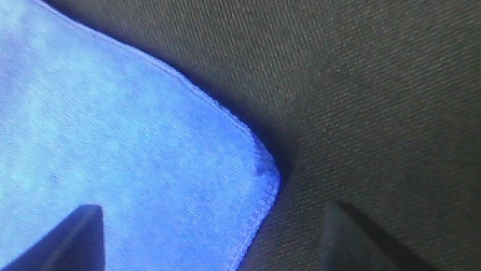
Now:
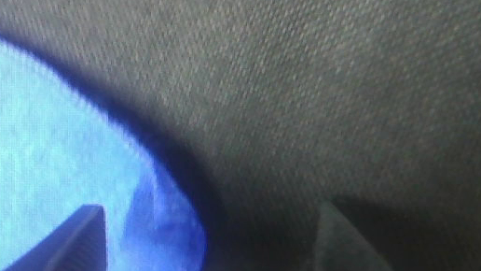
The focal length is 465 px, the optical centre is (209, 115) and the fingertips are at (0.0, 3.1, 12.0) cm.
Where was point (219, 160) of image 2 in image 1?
[288, 133]
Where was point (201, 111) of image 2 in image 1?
[277, 102]
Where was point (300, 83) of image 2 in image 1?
[343, 87]
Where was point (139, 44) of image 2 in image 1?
[236, 58]
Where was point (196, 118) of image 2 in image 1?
[273, 106]
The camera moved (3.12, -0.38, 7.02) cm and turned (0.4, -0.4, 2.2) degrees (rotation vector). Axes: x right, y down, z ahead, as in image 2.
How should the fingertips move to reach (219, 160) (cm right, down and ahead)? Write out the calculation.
Same point in image 1: (288, 133)
Lens distortion: small
With the camera's turn undone = (288, 133) rotated by (-0.4, 0.4, -2.2) degrees = (292, 133)
Shift in x = 292 - 219 = 73 px
Pixels from centre = 292 - 209 = 83 px
Depth = (focal length · move right - pixels from centre · move ahead) / shift = (465 · 3.12 - 83 · 7.02) / 73 = (1450.8 - 582.66) / 73 = 868.14 / 73 = 11.9 cm
Right of the camera = (x - centre x) · depth / focal length = (219 - 209) · 11.9 / 465 = 0.3 cm
Down from the camera = (y - centre y) · depth / focal length = (160 - 115) · 11.9 / 465 = 1.2 cm
From the fingertips = (right, down, depth) - fingertips = (0.3, 1.2, 11.9) - (0.0, 3.1, 12.0) = (0.3, -1.9, -0.1) cm
Between the fingers? no
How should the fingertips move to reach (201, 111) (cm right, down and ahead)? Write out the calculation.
Same point in image 1: (277, 102)
Lens distortion: small
With the camera's turn undone = (277, 102) rotated by (-0.4, 0.4, -2.2) degrees = (280, 103)
Shift in x = 280 - 201 = 79 px
Pixels from centre = 280 - 209 = 71 px
Depth = (focal length · move right - pixels from centre · move ahead) / shift = (465 · 3.12 - 71 · 7.02) / 79 = (1450.8 - 498.42) / 79 = 952.38 / 79 = 12.1 cm
Right of the camera = (x - centre x) · depth / focal length = (201 - 209) · 12.1 / 465 = -0.2 cm
Down from the camera = (y - centre y) · depth / focal length = (111 - 115) · 12.1 / 465 = -0.1 cm
From the fingertips = (right, down, depth) - fingertips = (-0.2, -0.1, 12.1) - (0.0, 3.1, 12.0) = (-0.2, -3.2, 0.1) cm
Between the fingers? no
